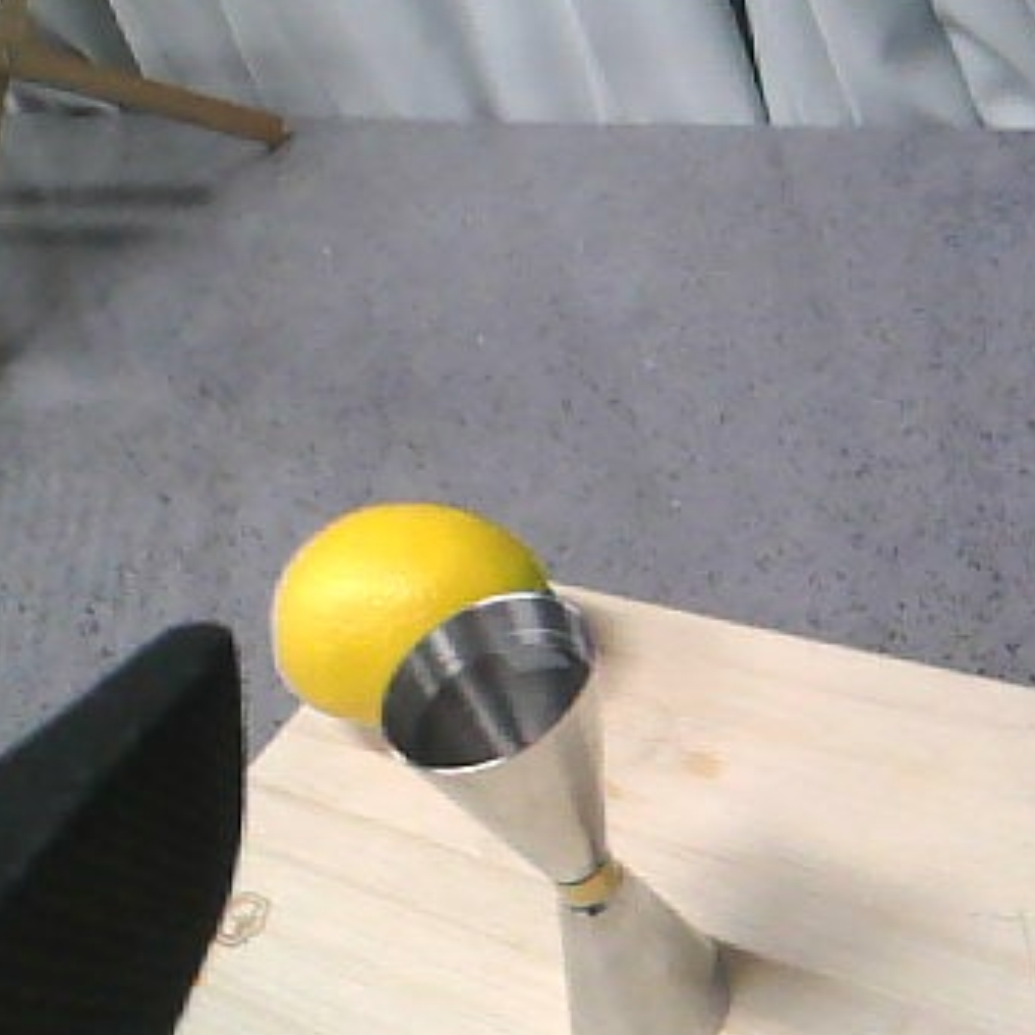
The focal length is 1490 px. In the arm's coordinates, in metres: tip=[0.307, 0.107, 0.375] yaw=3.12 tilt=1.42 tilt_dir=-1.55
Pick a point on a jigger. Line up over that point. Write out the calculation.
Jigger: pixel (563, 838)
Spot straight below the gripper: below the picture
Error right in the picture: about -0.078 m
Error up in the picture: about 0.130 m
Picture right, in the arm's axes = (cos(yaw), sin(yaw)) = (cos(3.12), sin(3.12)) = (-1.000, 0.022)
Picture up, in the arm's axes = (-sin(yaw), cos(yaw)) = (-0.022, -1.000)
Move = error right * picture right + error up * picture up = -0.078 * (-1.000, 0.022) + 0.130 * (-0.022, -1.000) = (0.075, -0.132) m
Target = tip + move = (0.307, 0.107) + (0.075, -0.132) = (0.382, -0.025) m
Distance to move = sqrt(0.075^2 + (-0.132)^2) = 0.152 m
Lined up to begin with (within 0.02 m)? 0.152 >= 0.02, so no
